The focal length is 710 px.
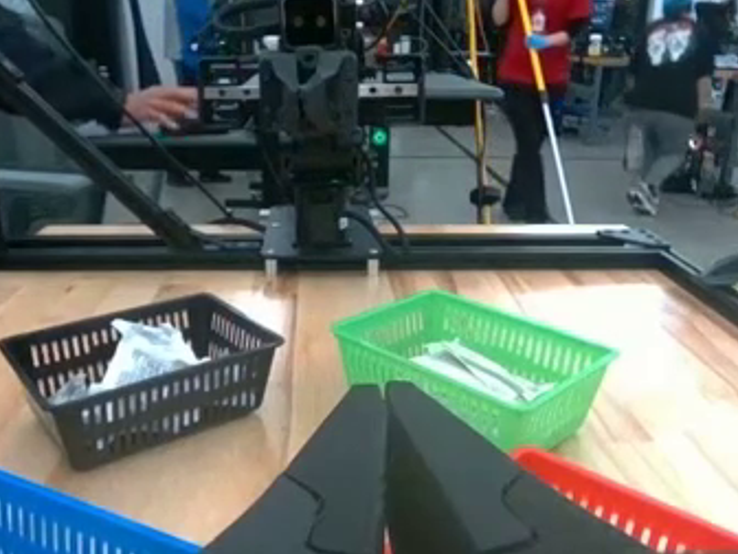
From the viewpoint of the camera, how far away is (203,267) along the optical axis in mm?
766

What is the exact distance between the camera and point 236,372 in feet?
1.491

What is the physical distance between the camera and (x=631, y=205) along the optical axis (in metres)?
3.825

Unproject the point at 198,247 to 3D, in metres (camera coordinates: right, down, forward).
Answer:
(-0.188, -0.033, 0.777)

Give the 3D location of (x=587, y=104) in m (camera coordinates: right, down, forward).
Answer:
(1.347, -1.069, 4.528)

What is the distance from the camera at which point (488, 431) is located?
15.75 inches

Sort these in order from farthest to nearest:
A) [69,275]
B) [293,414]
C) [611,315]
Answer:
[69,275] → [611,315] → [293,414]

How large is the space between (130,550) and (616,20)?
4450 millimetres

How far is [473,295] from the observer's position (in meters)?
0.712

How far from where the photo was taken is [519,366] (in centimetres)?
50.0

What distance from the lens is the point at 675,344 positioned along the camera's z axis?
613 mm

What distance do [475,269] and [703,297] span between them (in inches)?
8.85

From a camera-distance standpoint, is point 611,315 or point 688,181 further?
point 688,181

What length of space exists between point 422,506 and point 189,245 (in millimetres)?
729

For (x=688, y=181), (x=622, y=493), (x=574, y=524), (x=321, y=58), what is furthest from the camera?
(x=688, y=181)

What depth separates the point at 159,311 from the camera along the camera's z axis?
1.683 feet

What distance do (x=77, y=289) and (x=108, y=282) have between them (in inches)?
1.23

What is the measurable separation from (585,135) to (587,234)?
4.058 meters

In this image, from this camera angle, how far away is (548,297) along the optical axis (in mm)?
711

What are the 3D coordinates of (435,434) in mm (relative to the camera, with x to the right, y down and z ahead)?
(8, 19, 85)

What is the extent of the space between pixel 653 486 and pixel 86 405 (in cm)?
32.5

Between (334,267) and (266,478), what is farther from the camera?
(334,267)

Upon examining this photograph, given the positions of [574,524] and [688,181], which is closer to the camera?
[574,524]
